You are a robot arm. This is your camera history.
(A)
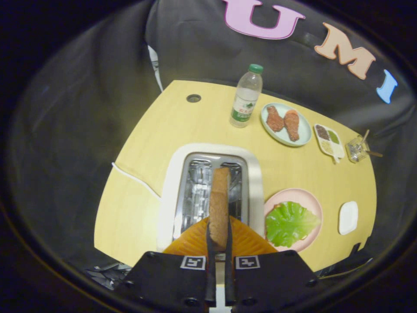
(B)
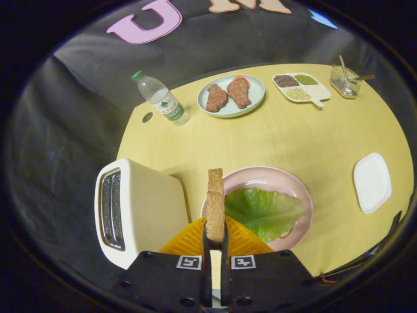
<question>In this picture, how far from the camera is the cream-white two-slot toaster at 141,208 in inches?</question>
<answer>About 6.8in.</answer>
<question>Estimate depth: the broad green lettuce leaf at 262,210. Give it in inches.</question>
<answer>It's about 8.5in away.</answer>
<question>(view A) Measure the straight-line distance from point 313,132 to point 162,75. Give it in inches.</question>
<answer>31.6in</answer>
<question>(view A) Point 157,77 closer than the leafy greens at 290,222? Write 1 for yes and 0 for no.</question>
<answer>0</answer>
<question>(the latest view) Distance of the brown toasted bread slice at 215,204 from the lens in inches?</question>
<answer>Depth: 4.4in.</answer>
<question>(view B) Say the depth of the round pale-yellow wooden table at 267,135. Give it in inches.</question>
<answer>Looks like 12.4in.</answer>
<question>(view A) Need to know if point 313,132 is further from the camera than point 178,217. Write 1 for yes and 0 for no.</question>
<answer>1</answer>
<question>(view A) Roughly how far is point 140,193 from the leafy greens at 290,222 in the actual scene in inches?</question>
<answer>About 14.7in apart.</answer>
